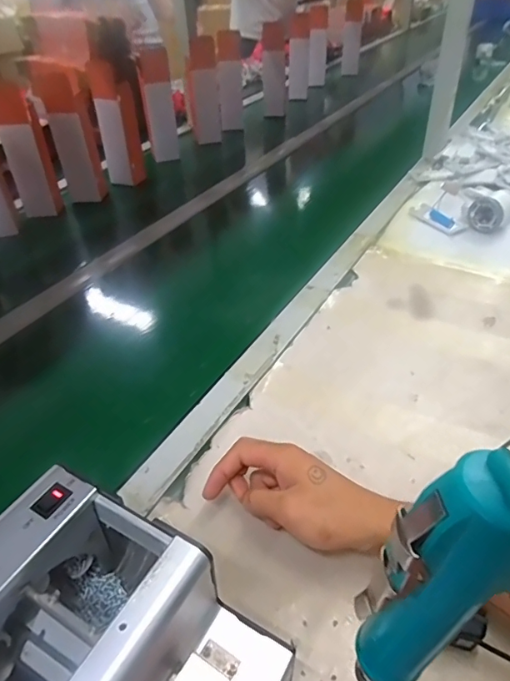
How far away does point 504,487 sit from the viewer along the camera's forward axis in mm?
158

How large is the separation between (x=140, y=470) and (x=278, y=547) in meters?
0.15

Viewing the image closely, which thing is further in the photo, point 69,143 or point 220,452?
point 69,143

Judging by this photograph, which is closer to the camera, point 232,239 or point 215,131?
point 215,131

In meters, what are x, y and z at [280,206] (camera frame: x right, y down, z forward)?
(0.081, -0.426, 1.528)

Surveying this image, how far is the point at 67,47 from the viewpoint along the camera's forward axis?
46.00 inches

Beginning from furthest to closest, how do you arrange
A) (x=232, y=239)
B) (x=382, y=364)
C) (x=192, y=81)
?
(x=232, y=239) > (x=192, y=81) > (x=382, y=364)

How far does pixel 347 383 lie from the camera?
1.835 ft

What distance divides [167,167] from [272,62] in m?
0.50

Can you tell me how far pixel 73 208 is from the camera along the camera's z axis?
38.40 inches

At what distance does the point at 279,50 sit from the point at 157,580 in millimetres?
1460

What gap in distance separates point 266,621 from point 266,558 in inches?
1.89

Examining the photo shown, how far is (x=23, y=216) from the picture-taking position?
897 mm

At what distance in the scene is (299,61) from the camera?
1.50m

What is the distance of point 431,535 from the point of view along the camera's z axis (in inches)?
6.68

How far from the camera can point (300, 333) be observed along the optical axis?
2.031ft

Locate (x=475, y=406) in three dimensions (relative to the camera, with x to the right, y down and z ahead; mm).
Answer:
(237, 70, 516)

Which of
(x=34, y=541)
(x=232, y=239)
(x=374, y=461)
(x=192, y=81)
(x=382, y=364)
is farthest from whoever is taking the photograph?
(x=232, y=239)

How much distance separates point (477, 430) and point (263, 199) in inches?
43.50

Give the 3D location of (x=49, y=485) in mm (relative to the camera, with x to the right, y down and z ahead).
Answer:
(-126, 89, 295)

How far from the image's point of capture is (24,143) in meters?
0.85

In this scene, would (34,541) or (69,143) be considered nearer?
(34,541)

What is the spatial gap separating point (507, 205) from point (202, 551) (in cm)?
78.1
